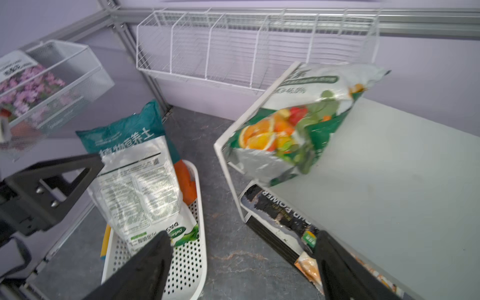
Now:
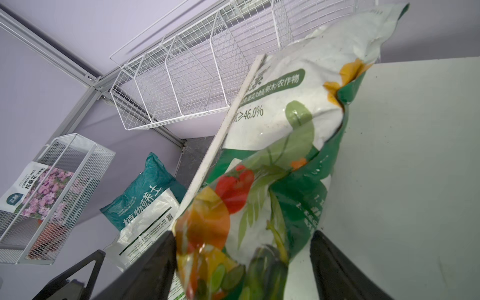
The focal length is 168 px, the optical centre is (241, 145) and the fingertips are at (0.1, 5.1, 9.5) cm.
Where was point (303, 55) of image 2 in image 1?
[338, 70]
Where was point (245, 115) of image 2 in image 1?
[288, 90]
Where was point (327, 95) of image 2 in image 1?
[347, 92]
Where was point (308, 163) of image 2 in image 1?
[330, 120]
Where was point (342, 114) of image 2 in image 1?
[352, 103]
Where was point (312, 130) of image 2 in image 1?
[337, 105]
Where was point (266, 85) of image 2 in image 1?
[309, 78]
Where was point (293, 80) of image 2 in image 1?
[330, 80]
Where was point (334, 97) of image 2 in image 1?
[351, 94]
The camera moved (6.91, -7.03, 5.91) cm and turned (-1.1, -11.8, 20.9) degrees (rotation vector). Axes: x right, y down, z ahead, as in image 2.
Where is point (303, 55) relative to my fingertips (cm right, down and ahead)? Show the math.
Match in image 1: (338, 70)
Lens distortion: small
Corrected for the turn = (338, 70) rotated by (1.1, 11.8, -20.9) degrees = (350, 14)
Disparity in x = 350 − 303 = 47 px
Pixels from centre = 350 − 241 = 109 px
Depth = (focal length × move right − pixels from centre × move ahead) / disparity = (168 × 6.91 − 109 × 5.91) / 47 = (1160.88 − 644.19) / 47 = 516.69 / 47 = 11.0 cm
Right of the camera ≈ 4.1 cm
Down from the camera ≈ -5.5 cm
From the fingertips = (right, down, depth) − fingertips = (4.1, -5.5, 11.0) − (0.1, 5.1, 9.5) = (4.0, -10.6, 1.5) cm
If I closed now, would that point be between the fingertips? no
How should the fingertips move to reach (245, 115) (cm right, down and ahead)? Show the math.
Match in image 1: (288, 90)
Lens distortion: small
Corrected for the turn = (288, 90) rotated by (1.1, 11.8, -20.9) degrees = (302, 62)
Disparity in x = 302 − 245 = 57 px
Pixels from centre = 302 − 241 = 61 px
Depth = (focal length × move right − pixels from centre × move ahead) / disparity = (168 × 6.91 − 61 × 5.91) / 57 = (1160.88 − 360.51) / 57 = 800.37 / 57 = 14.0 cm
Right of the camera = (x − centre x) × depth / focal length = (245 − 241) × 14.0 / 168 = 0.3 cm
Down from the camera = (y − centre y) × depth / focal length = (115 − 145) × 14.0 / 168 = -2.5 cm
From the fingertips = (right, down, depth) − fingertips = (0.3, -2.5, 14.0) − (0.1, 5.1, 9.5) = (0.2, -7.6, 4.5) cm
If I closed now, would that point be between the fingertips? no
